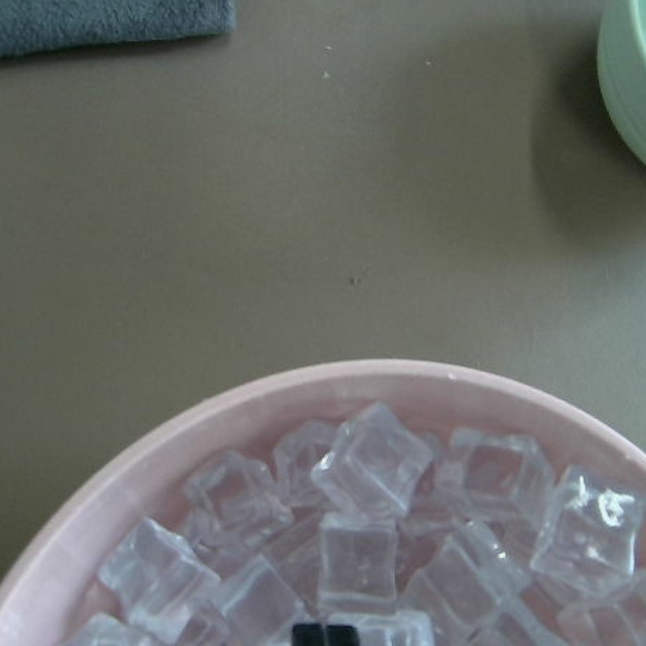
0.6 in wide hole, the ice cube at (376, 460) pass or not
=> No.
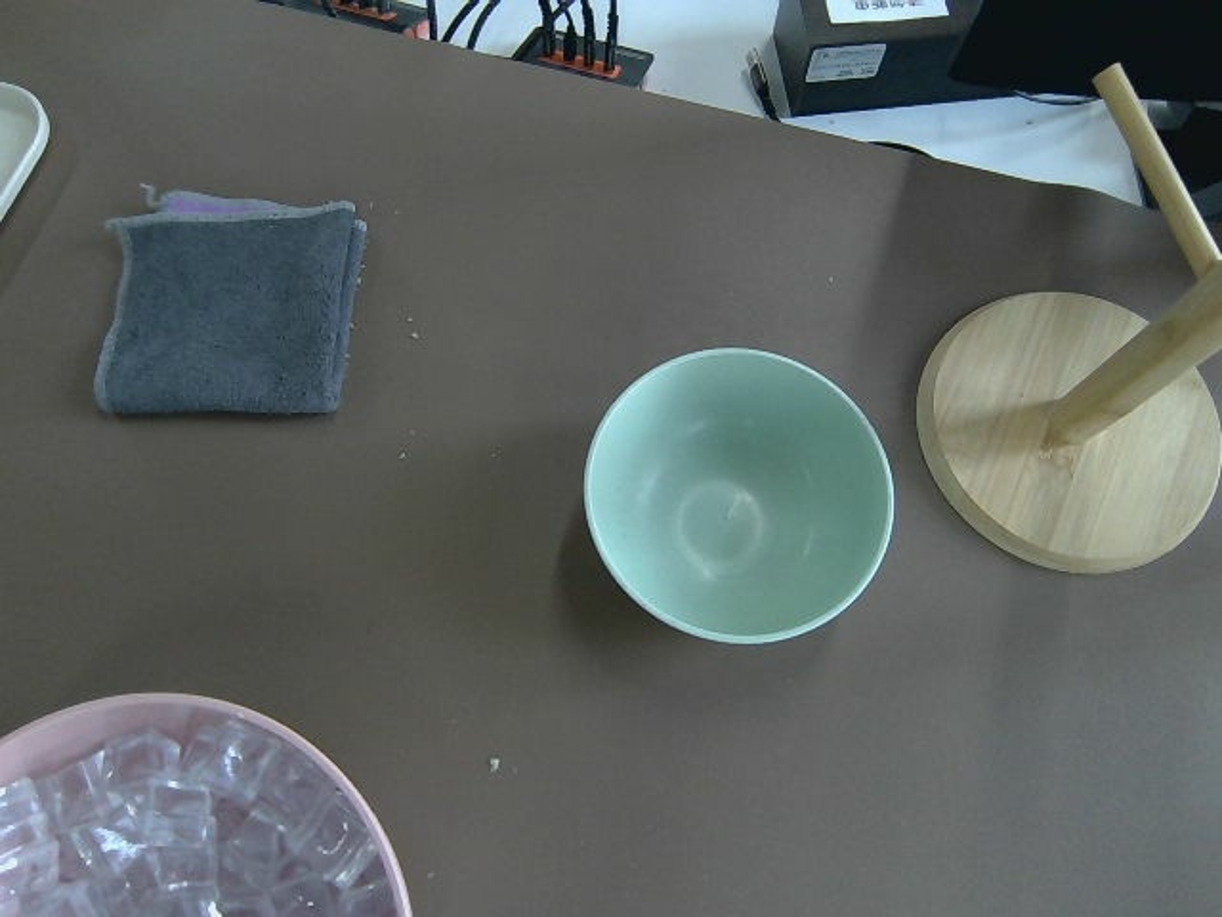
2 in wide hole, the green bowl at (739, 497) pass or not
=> No.
